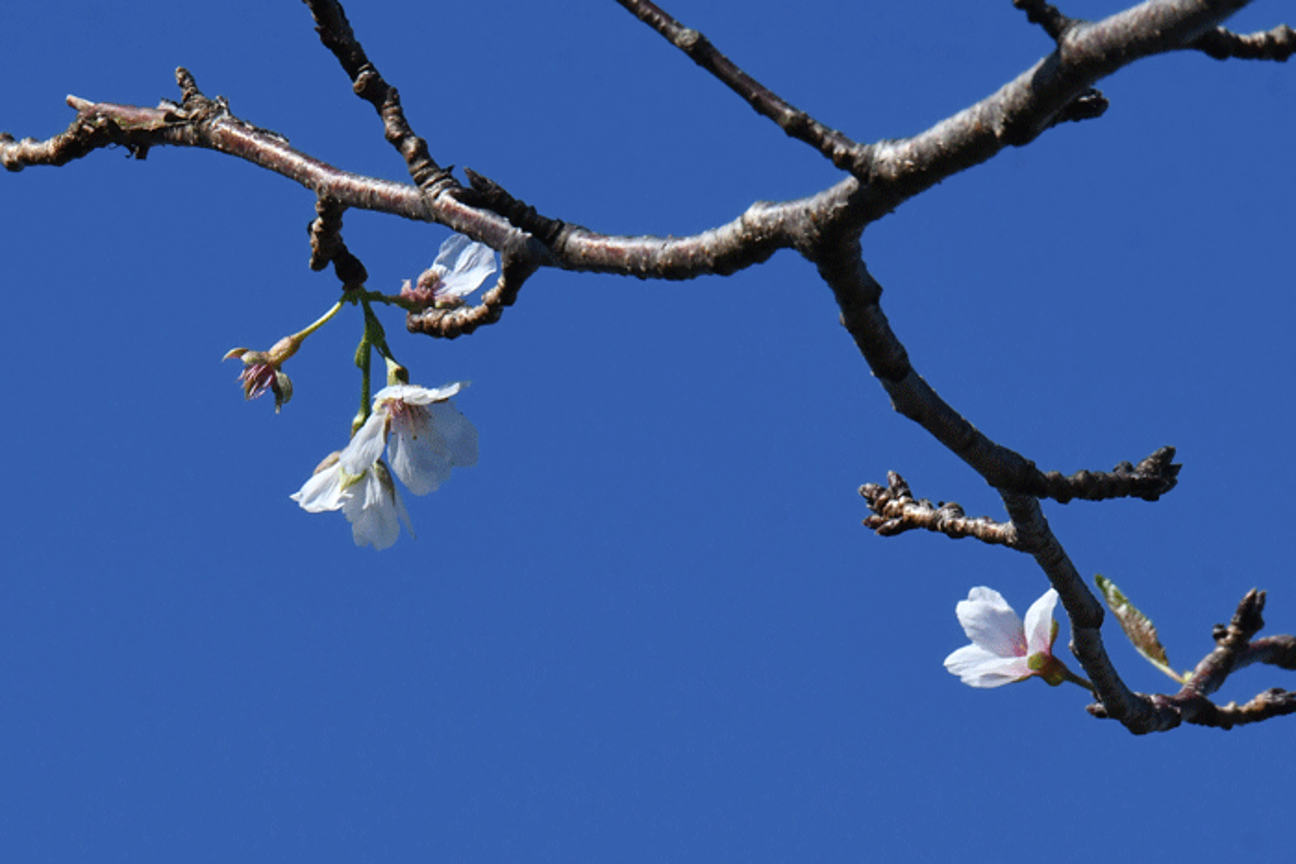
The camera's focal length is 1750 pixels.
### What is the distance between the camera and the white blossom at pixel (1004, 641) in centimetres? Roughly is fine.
approximately 47 cm

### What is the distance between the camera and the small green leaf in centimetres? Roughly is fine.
approximately 44 cm

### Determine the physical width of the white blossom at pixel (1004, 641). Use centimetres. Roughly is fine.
approximately 3 cm

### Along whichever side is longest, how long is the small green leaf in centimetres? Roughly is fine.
approximately 3 cm

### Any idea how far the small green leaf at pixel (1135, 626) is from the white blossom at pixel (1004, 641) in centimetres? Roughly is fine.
approximately 4 cm

